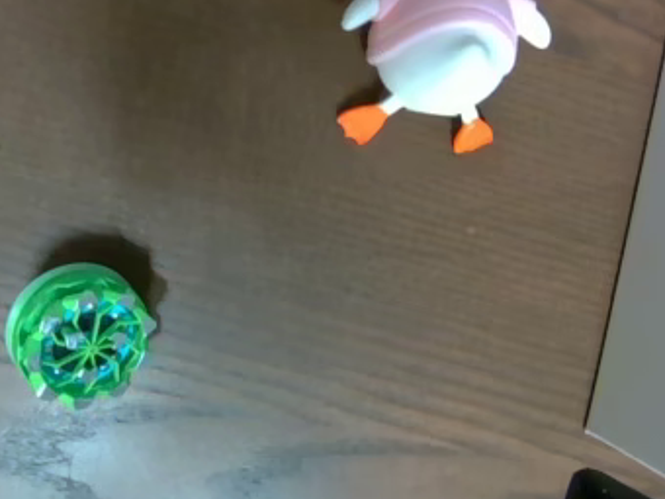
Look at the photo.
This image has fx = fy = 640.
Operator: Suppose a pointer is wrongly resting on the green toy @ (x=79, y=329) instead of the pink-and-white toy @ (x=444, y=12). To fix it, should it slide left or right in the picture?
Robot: right
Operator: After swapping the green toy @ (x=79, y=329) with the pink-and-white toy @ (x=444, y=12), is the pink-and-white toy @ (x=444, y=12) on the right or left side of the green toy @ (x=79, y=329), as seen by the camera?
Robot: left
